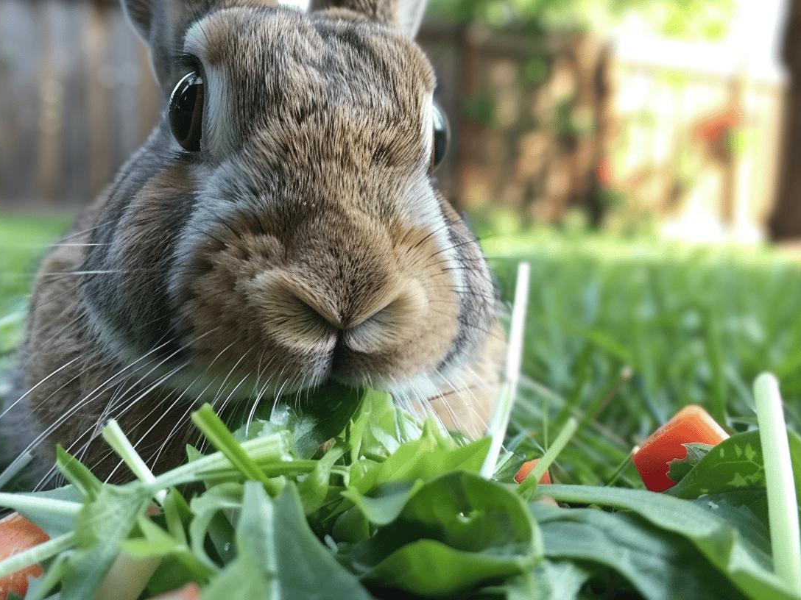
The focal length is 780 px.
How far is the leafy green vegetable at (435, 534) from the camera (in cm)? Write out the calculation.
Edges: (355, 562), (527, 505)
Physical size ≈ 3.1 cm
Size in pixels = √((527 - 355)² + (562 - 505)²) = 181 px
Depth = focal length × physical size / size in pixels = 780 × 3.1 / 181 = 13.4 cm
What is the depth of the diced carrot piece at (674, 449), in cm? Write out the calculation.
Edges: (642, 481), (713, 418)
Physical size ≈ 2.2 cm
Size in pixels = √((713 - 642)² + (481 - 418)²) = 95 px
Depth = focal length × physical size / size in pixels = 780 × 2.2 / 95 = 18.1 cm
